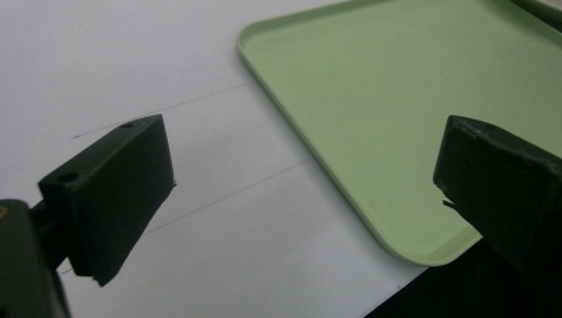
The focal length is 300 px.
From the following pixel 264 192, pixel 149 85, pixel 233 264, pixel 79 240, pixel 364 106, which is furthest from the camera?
pixel 364 106

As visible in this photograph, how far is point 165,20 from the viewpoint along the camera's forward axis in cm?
29.7

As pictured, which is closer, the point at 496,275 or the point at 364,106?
the point at 496,275

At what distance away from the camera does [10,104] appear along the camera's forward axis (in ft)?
0.717

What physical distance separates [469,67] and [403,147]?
156 mm

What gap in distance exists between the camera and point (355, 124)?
0.256 meters

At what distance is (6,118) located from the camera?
0.212 m

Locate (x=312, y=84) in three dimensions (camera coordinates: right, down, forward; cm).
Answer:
(2.9, -6.9, 27.5)

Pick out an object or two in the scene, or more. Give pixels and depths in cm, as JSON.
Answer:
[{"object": "green tray", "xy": [404, 115], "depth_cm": 26.9}, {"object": "white tabletop", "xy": [126, 60], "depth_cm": 26.0}]

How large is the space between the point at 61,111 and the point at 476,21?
460mm

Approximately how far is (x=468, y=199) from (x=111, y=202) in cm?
9.1

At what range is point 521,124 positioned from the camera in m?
0.284

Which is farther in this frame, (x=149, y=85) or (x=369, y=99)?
(x=369, y=99)

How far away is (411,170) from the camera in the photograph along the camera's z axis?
237mm

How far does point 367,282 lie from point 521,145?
0.454ft

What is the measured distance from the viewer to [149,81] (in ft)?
0.820

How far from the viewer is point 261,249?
0.616ft

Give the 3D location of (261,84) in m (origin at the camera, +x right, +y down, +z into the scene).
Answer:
(-0.017, -0.066, 0.267)
